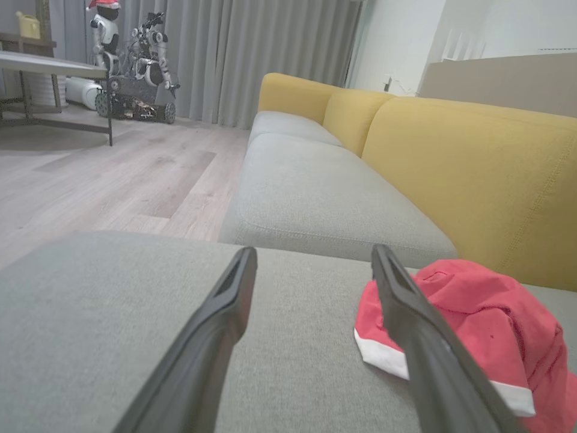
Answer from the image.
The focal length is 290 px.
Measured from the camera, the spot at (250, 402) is 21.6 cm away.
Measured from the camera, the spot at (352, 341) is 28.4 cm away.
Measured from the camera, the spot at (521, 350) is 19.8 cm away.
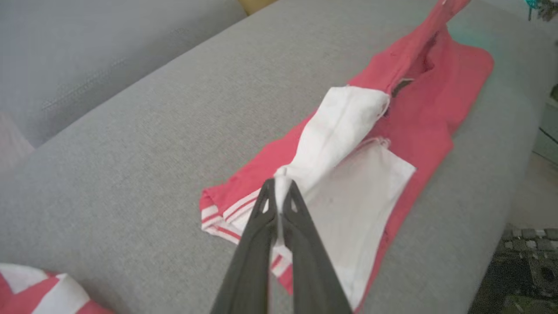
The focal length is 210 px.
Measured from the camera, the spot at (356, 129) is 13.3 cm away.
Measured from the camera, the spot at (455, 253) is 19.6 cm away.
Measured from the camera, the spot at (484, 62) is 29.1 cm away.
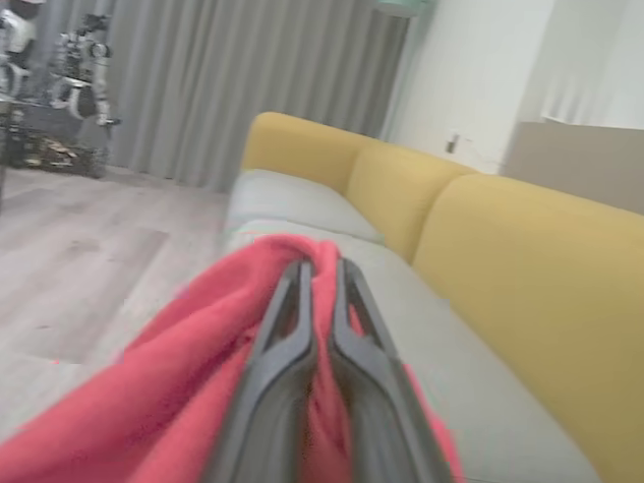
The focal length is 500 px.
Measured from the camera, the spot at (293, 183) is 243.3 cm away.
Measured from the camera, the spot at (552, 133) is 162.6 cm away.
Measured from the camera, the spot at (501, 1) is 217.7 cm away.
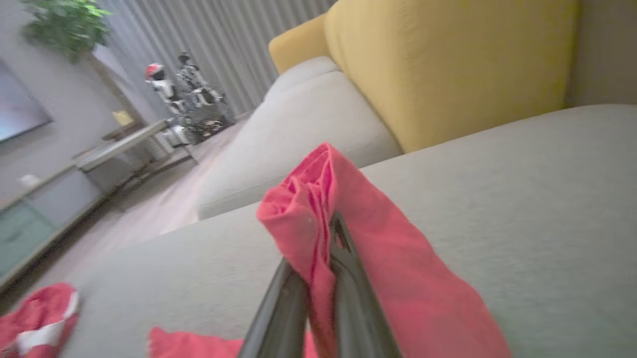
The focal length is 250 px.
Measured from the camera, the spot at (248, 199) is 60.9 cm away.
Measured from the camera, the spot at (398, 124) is 55.8 cm away.
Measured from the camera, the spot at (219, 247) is 35.7 cm away.
